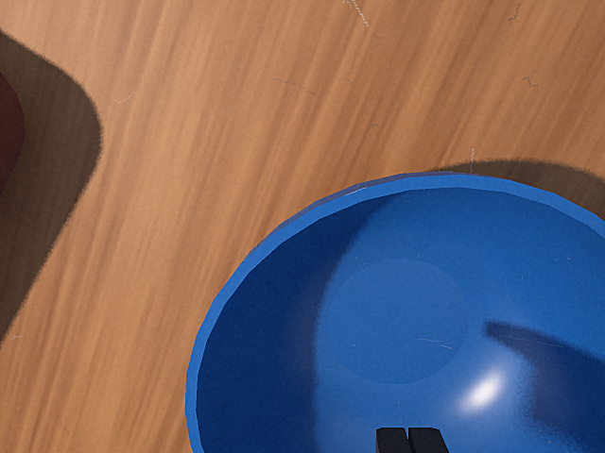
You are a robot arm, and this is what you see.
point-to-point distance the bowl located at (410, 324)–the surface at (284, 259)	59 millimetres
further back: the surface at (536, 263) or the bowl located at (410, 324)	the bowl located at (410, 324)
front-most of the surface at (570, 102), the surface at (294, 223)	the surface at (294, 223)
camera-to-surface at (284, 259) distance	157 millimetres
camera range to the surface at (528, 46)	158 millimetres
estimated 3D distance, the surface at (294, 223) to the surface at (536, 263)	88 millimetres
